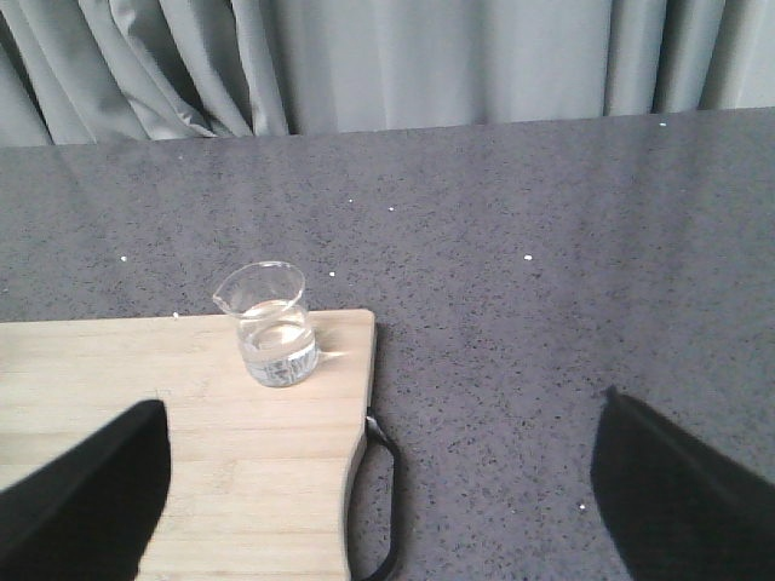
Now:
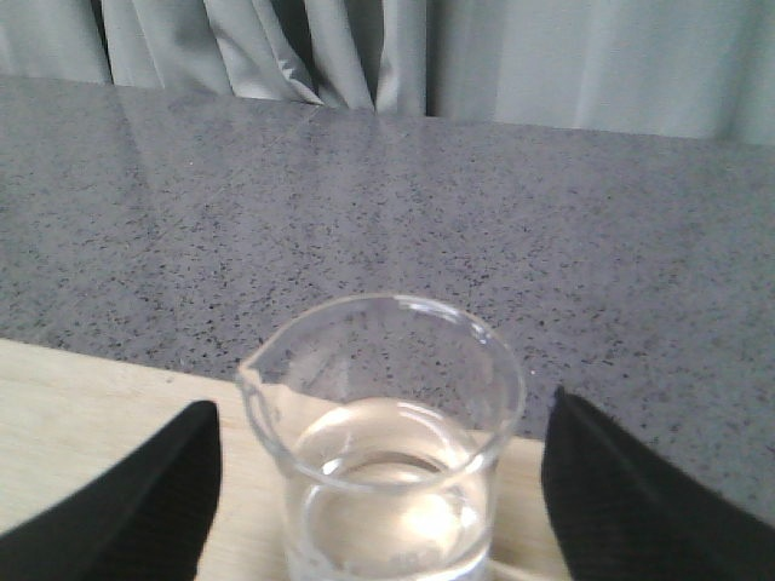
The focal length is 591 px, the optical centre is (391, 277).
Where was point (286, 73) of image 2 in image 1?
[186, 120]
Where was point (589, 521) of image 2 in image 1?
on the gripper
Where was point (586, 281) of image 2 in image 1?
[382, 233]
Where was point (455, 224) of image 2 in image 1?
[312, 212]
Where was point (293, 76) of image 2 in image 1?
[191, 122]
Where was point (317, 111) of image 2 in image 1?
[214, 143]
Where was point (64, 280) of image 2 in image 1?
[92, 288]
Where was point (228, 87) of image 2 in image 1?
[144, 134]
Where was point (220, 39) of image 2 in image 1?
[132, 101]
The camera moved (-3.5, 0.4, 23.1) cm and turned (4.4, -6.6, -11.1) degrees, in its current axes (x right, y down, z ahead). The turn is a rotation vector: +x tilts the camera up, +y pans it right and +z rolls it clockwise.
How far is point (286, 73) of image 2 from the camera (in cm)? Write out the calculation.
Match in image 1: (186, 120)
Lens distortion: small
Corrected for the turn = (186, 120) rotated by (-4.4, 6.6, 11.1) degrees = (290, 143)
Disparity in y = 143 - 73 = 70 px
Pixels from centre = 143 - 277 = -134 px
Depth = (focal length · move down - pixels from centre · move ahead) / disparity = (591 · 0.4 - (-134) · 23.1) / 70 = (236.4 - (-3095.4)) / 70 = 3331.8 / 70 = 47.6 cm
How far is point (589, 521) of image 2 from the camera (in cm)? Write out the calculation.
Match in image 1: it moves with the camera, so can't triangulate
Depth by eye ≈ 9.3 cm
